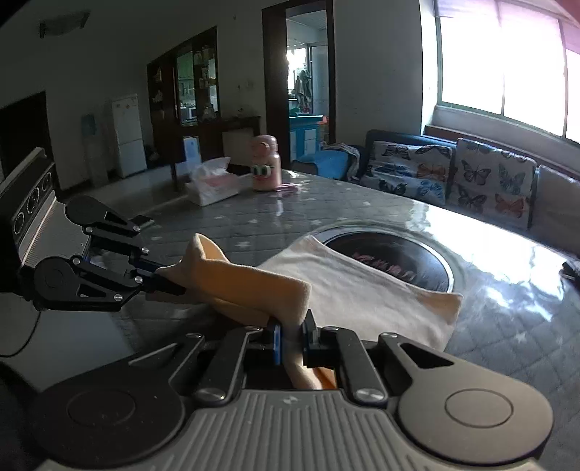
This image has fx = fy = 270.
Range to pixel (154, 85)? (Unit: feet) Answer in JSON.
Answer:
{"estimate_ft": 12.5}
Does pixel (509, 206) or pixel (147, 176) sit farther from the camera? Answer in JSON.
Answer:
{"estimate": "pixel (147, 176)"}
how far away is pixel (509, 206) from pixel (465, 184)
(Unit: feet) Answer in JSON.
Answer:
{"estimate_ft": 1.2}
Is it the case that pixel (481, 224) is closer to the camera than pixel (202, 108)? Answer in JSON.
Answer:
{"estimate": true}
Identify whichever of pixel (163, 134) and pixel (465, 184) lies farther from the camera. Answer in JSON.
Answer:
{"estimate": "pixel (163, 134)"}
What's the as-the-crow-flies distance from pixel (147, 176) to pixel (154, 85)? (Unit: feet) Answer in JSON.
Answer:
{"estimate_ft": 5.9}
